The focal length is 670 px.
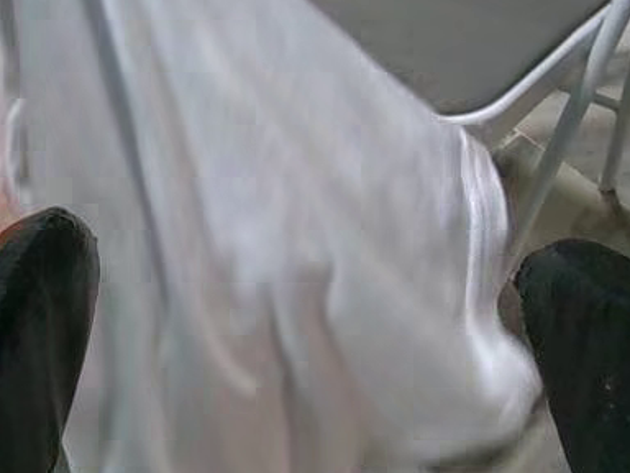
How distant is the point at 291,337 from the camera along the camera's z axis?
27.6 cm

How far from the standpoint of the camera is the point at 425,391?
0.311 meters

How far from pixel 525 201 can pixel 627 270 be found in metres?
0.692

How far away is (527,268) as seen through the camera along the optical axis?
0.350 ft

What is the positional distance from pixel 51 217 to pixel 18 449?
35mm

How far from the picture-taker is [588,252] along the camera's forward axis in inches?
3.76

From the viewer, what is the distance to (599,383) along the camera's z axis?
83mm

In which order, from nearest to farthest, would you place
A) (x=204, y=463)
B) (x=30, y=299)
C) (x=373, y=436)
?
1. (x=30, y=299)
2. (x=204, y=463)
3. (x=373, y=436)

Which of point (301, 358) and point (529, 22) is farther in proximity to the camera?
point (529, 22)

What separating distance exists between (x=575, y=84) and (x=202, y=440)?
0.564 meters

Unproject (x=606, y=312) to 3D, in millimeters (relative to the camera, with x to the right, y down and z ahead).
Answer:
(34, 9, 81)

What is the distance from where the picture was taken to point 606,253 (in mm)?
93

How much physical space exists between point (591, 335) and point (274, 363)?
0.204m

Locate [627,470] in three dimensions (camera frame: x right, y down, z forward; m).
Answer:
(0.035, 0.027, 0.077)

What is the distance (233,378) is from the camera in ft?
0.883

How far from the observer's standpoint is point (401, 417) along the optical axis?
31.5cm

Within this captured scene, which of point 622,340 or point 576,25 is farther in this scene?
point 576,25

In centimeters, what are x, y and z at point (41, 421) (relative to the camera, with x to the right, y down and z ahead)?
(-3.1, 2.1, 7.3)

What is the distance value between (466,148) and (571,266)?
0.252 meters

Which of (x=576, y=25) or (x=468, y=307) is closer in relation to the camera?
(x=468, y=307)

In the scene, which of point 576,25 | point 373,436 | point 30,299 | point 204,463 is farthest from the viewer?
point 576,25

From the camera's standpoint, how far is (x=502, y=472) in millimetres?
812
